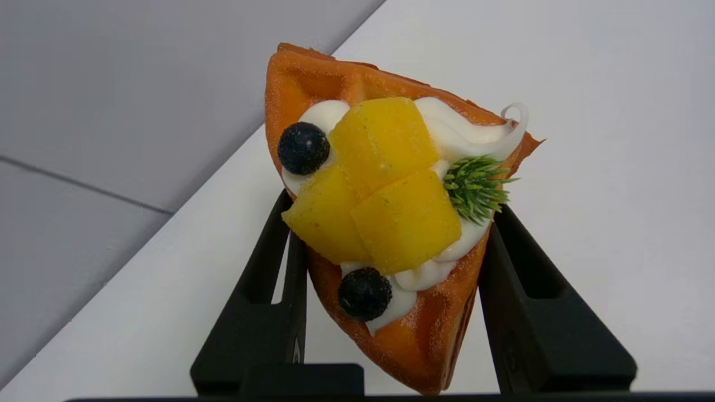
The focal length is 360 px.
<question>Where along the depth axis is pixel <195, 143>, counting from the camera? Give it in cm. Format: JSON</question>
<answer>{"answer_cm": 28.1}</answer>
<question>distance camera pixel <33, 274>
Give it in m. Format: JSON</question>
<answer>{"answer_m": 0.256}</answer>
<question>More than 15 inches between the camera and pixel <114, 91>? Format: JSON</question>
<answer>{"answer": false}</answer>
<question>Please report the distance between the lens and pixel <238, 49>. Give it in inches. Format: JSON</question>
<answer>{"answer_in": 10.0}</answer>
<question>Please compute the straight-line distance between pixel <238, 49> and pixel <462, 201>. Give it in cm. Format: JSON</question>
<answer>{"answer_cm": 22.6}</answer>
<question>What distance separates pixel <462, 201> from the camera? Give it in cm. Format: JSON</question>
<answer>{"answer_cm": 9.3}</answer>
